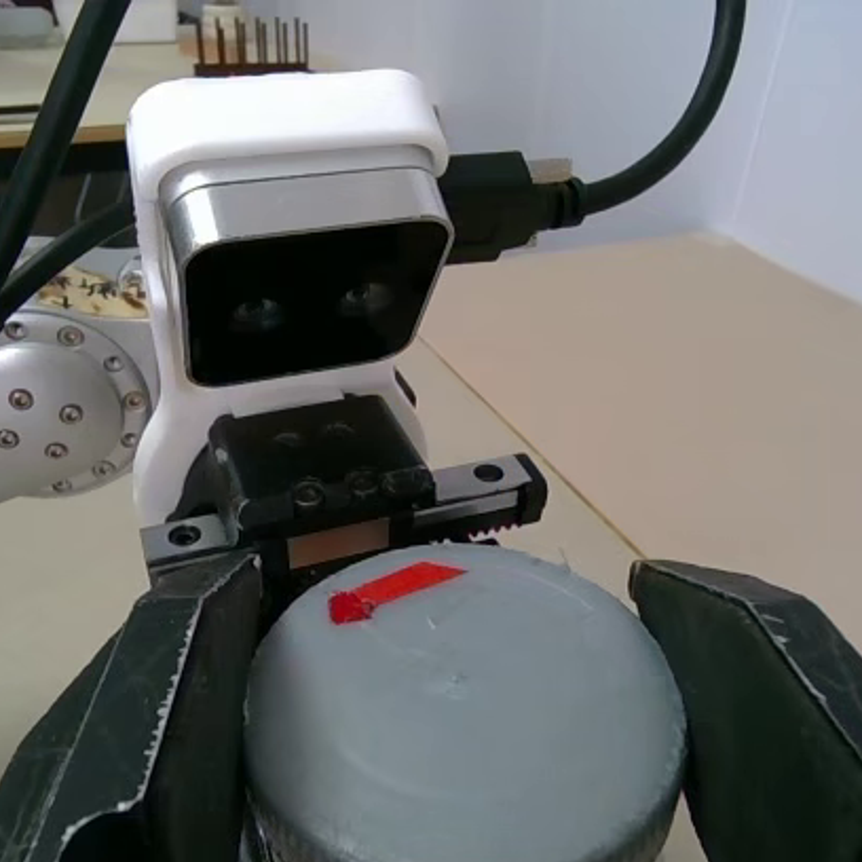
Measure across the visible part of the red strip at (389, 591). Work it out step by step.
Physical span ≈ 1.6 cm
Endpoints: (331, 613), (454, 568)
Apparent span = √((454 - 331)² + (613 - 568)²) = 131 px
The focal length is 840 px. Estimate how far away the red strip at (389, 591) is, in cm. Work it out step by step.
Distance from the camera = focal length × physical span / apparent span = 840 × 1.6 / 131 = 10.3 cm
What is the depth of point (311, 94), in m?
0.116
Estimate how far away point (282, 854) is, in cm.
8.1
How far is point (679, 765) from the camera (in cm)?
8.0
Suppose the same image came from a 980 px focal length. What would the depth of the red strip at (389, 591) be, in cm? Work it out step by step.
Distance from the camera = focal length × physical span / apparent span = 980 × 1.6 / 131 = 12.0 cm
